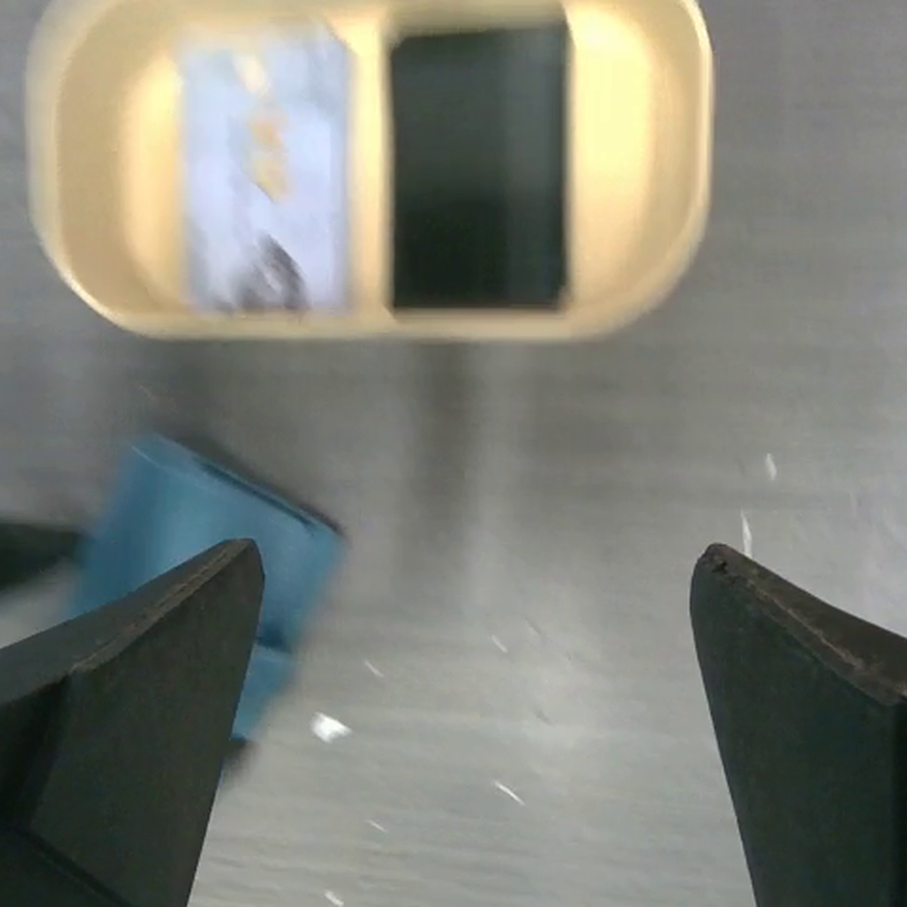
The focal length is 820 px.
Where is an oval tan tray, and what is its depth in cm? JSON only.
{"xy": [72, 210], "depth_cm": 24.3}
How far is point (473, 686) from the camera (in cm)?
27.2
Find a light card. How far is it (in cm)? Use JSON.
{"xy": [265, 171], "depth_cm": 26.8}
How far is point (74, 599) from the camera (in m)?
0.28
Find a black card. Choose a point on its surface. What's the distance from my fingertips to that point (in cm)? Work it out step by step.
Where the fingertips would meet: at (468, 563), depth ≈ 14.9 cm
Black card: at (479, 169), depth ≈ 25.6 cm
Forward = object depth - fingertip depth = 25.6 - 14.9 = 10.7 cm
Right of the fingertips ≈ 0.1 cm
Down from the fingertips ≈ -11.0 cm
Total distance = √(forward² + right² + down²) = √(10.7² + 0.1² + (-11.0)²) = 15.3 cm
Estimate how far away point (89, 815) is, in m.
0.09
